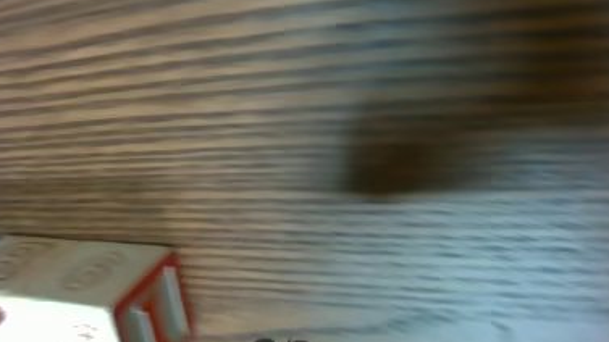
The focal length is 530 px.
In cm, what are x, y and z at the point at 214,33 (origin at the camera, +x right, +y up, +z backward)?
(-2.0, 3.0, -11.5)

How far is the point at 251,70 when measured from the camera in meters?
0.12

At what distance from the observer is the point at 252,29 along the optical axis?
11.2 centimetres

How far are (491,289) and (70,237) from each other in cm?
11.7

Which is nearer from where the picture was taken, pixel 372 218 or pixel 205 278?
pixel 372 218

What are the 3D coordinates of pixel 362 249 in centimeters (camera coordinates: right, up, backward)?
(1.4, -1.8, -12.4)

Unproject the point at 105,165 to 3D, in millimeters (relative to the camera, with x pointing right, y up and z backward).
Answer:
(-53, 2, -137)

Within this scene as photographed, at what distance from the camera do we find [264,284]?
13.6 cm

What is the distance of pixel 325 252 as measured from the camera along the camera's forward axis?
0.13 m

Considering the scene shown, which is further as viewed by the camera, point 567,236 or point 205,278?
point 205,278

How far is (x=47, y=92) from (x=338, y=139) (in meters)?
0.08

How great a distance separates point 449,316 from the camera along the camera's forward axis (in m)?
0.12

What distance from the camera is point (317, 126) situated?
0.12 meters

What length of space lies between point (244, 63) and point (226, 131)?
1.7cm

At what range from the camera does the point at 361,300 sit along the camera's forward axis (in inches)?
5.09

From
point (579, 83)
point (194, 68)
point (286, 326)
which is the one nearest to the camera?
point (579, 83)

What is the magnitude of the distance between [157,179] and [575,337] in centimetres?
10.5

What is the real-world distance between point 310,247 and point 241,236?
0.060ft

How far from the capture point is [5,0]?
12.8 centimetres

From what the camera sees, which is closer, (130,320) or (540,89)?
(540,89)

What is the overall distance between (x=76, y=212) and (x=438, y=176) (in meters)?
0.10

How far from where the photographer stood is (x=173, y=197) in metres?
0.14

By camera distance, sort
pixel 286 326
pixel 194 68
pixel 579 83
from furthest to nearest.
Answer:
pixel 286 326 → pixel 194 68 → pixel 579 83
